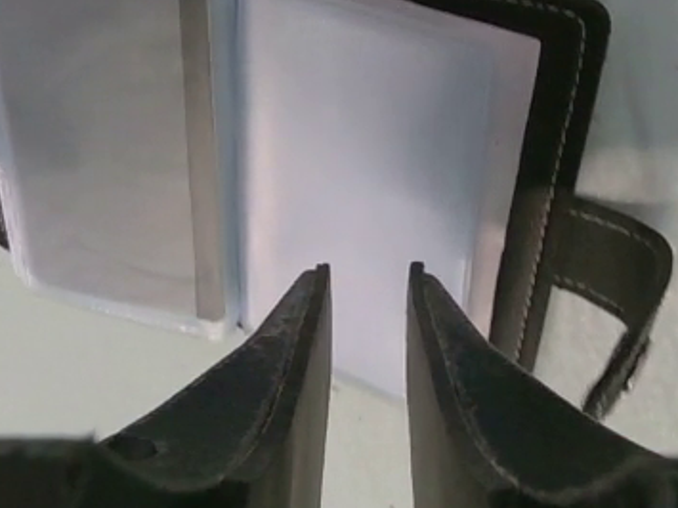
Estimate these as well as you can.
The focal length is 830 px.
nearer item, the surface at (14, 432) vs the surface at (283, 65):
The surface at (283, 65)
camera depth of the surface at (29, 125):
0.20 m
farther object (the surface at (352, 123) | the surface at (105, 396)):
The surface at (105, 396)
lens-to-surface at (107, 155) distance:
0.19 m
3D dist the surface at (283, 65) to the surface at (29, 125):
0.06 m
